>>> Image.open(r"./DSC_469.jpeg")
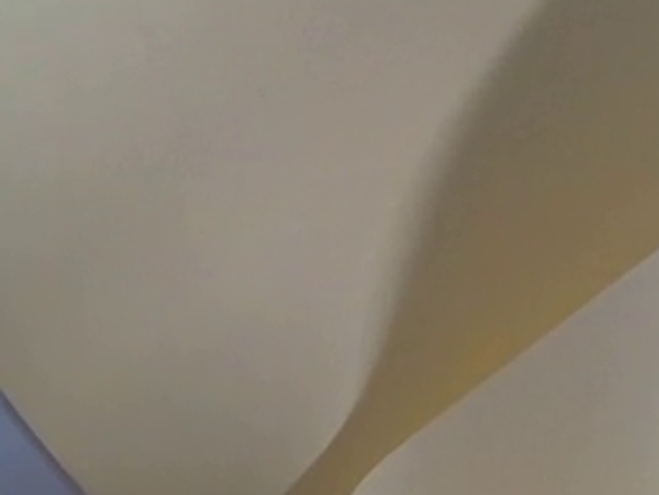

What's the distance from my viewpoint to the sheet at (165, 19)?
I'd say 9.4 cm.
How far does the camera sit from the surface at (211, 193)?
9.5 cm or so.
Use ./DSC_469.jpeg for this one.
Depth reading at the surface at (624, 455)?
About 10.5 cm.
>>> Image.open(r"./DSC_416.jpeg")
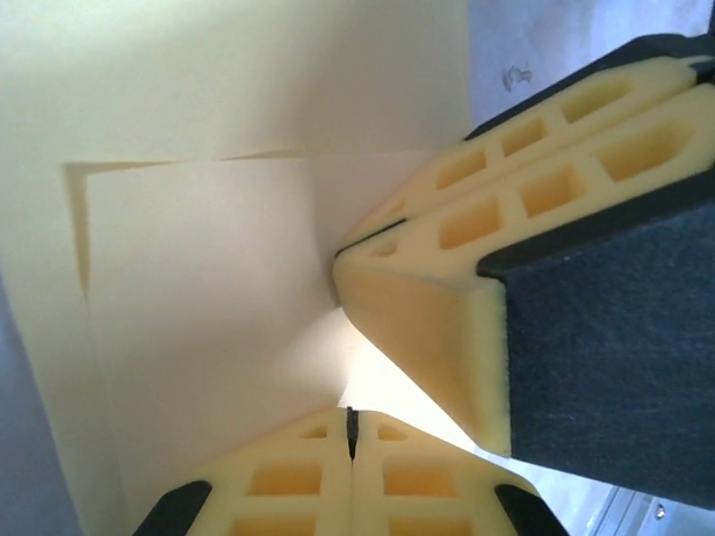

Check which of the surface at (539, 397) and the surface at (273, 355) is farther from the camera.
Looks like the surface at (273, 355).
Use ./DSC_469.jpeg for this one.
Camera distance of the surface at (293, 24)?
Somewhere near 9.7 cm.
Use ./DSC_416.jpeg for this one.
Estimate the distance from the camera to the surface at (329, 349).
Roughly 9.3 cm.
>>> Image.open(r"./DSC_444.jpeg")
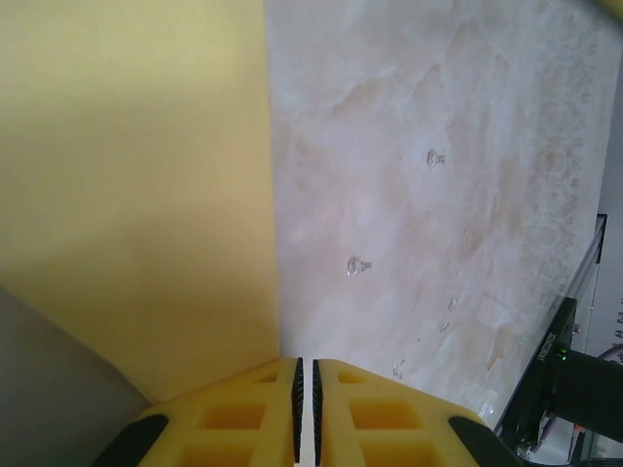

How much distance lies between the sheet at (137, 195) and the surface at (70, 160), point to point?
Roughly 1.1 cm in a straight line.
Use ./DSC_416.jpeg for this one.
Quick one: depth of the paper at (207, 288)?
Estimated at 7.4 cm.
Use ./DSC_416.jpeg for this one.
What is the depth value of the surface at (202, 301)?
It's roughly 7.4 cm from the lens.
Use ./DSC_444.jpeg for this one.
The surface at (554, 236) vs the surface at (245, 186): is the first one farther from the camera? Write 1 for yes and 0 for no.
1
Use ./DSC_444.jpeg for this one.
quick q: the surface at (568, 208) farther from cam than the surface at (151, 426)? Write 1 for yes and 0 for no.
1
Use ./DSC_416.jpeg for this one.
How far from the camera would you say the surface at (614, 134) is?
Depth: 6.3 cm.
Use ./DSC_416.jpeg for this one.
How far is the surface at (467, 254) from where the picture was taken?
6.1 cm from the camera.
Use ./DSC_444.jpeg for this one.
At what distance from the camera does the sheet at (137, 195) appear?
Around 6.2 cm.
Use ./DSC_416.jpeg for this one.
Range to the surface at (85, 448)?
It's about 6.5 cm away.
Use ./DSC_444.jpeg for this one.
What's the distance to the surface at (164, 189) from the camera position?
Around 6.5 cm.
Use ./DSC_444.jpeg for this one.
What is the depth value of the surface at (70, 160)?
Estimated at 5.5 cm.
